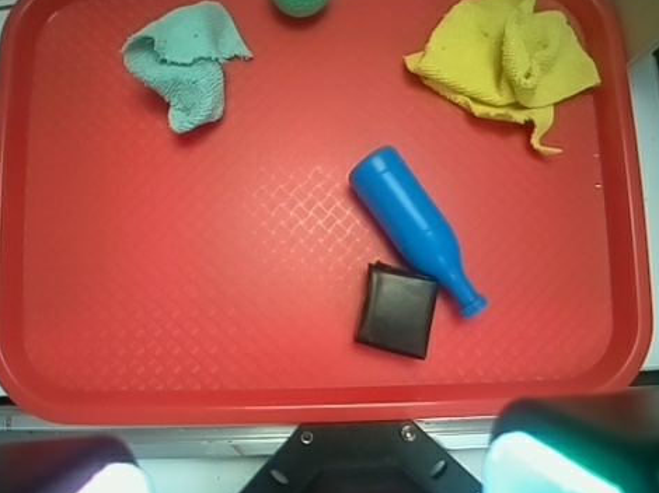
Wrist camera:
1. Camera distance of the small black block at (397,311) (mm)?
approximately 265 millimeters
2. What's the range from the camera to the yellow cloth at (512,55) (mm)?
approximately 272 millimeters
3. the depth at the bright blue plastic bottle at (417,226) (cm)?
approximately 26.5 centimeters
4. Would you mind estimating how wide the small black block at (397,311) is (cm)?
approximately 4.0 centimeters
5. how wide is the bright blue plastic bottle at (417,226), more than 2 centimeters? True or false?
true
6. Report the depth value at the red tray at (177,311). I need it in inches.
approximately 11.1 inches
